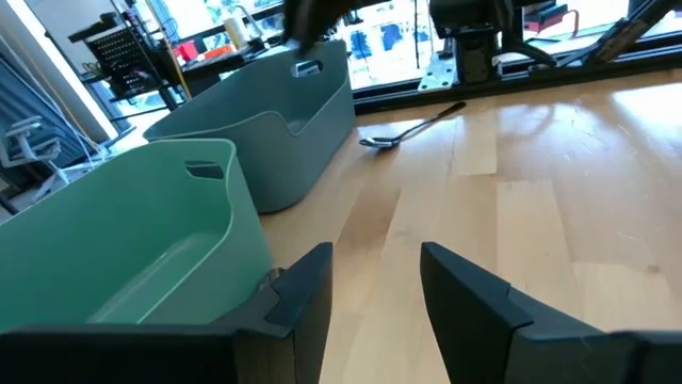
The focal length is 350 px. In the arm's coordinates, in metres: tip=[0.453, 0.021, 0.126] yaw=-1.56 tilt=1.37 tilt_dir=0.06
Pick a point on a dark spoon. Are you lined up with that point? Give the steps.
Dark spoon: pixel (383, 142)
Going straight down, the gripper lands: below the picture
Offset right in the picture ≈ 0.010 m
Offset up in the picture ≈ 0.323 m
Picture right, in the arm's axes = (cos(yaw), sin(yaw)) = (cos(-1.56), sin(-1.56)) = (0.011, -1.000)
Picture up, in the arm's axes = (-sin(yaw), cos(yaw)) = (1.000, 0.011)
Move = offset right × picture right + offset up × picture up = 0.010 × (0.011, -1.000) + 0.323 × (1.000, 0.011) = (0.323, -0.006) m
Target = tip + move = (0.453, 0.021) + (0.323, -0.006) = (0.776, 0.015) m
Length of the move = √(0.323² + (-0.006)²) = 0.323 m
Lined up (within 0.02 m)? 0.323 ≥ 0.02, so no
